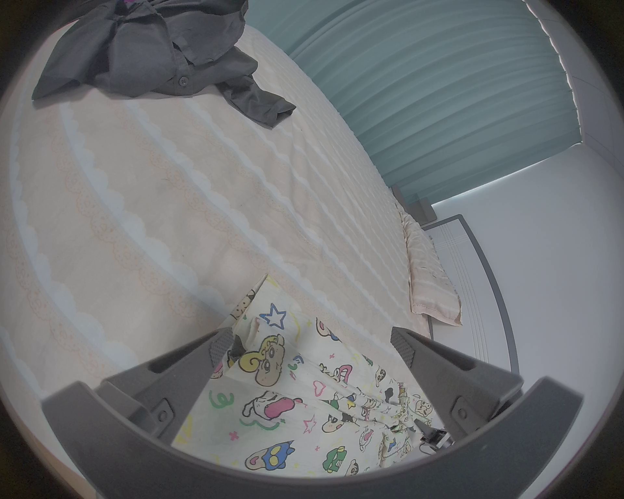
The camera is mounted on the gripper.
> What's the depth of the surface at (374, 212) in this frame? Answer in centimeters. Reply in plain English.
Relative to the camera, the surface at (374, 212) sits at a depth of 57.5 centimeters.
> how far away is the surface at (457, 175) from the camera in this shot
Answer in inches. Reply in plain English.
Looking through the camera, the surface at (457, 175) is about 45.0 inches away.
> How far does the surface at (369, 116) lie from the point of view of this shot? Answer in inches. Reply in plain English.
The surface at (369, 116) is at a depth of 41.0 inches.
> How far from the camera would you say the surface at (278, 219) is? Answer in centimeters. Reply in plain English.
The z-distance from the camera to the surface at (278, 219) is 21.2 centimeters.
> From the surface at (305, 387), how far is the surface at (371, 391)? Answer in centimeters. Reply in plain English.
The real-world distance between the surface at (305, 387) and the surface at (371, 391) is approximately 18.5 centimeters.
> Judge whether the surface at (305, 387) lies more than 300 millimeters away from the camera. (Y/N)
N
